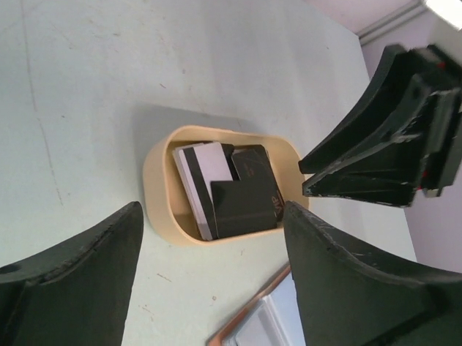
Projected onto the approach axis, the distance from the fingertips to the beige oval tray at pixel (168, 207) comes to 1.9 inches.
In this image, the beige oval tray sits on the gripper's left.
